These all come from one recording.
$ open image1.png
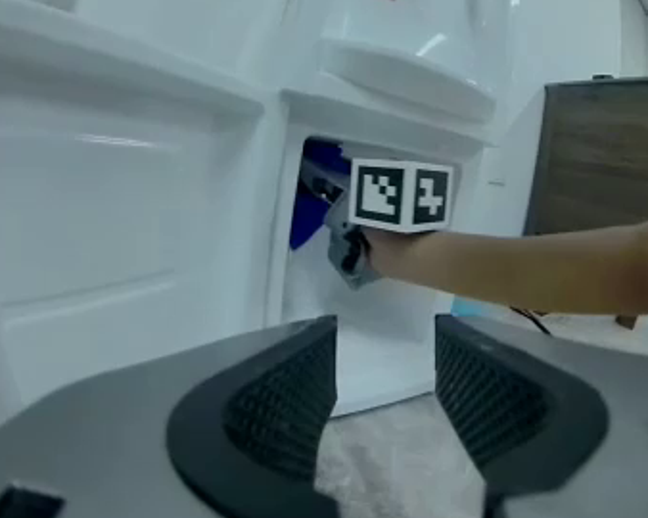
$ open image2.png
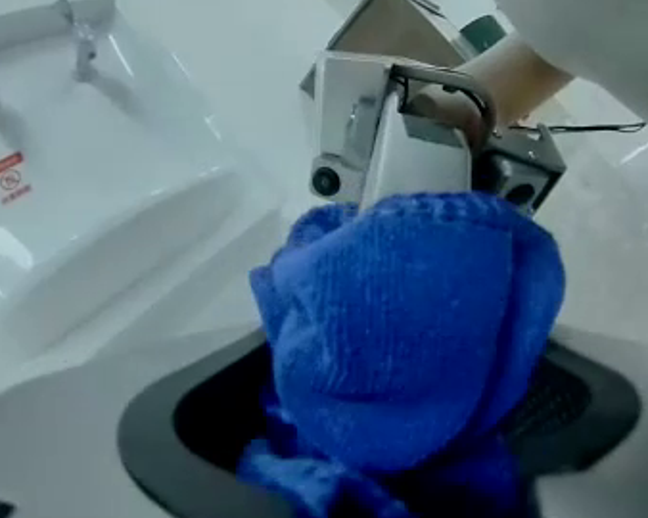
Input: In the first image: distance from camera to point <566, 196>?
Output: Close to 72.3 centimeters.
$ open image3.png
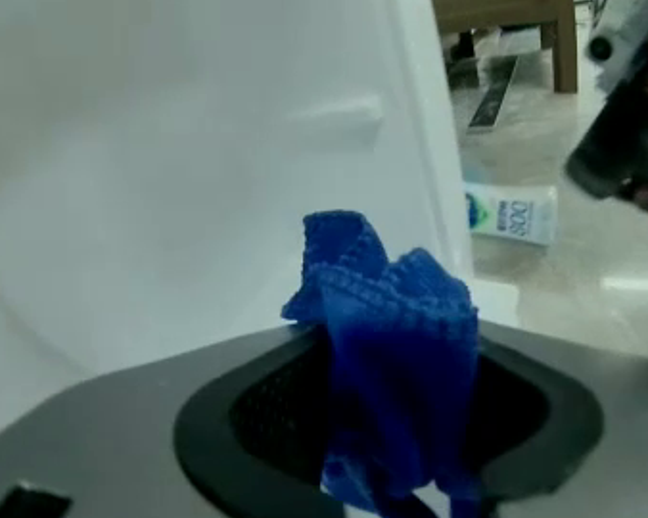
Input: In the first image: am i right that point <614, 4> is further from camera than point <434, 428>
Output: yes
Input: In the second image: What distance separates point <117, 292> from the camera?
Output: It's 18.7 centimeters away.
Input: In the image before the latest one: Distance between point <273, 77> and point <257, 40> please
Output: Just about 19.9 centimeters.
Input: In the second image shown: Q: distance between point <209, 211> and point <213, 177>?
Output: I'd say 2.8 centimeters.
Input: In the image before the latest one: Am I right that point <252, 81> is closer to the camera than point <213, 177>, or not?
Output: no
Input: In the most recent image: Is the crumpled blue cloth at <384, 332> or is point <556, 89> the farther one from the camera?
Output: Point <556, 89>, it's more distant.
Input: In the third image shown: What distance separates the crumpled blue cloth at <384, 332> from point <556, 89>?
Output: Around 82.9 centimeters, point to point.
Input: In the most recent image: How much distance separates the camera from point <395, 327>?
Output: It's about 8.4 centimeters away.
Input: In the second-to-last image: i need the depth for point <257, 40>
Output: 85.5 centimeters from the camera.
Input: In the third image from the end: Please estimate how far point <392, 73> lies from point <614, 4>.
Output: That's roughly 191.0 centimeters.
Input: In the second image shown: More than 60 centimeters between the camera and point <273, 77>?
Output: yes
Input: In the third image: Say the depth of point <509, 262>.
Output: Its depth is about 29.3 centimeters.
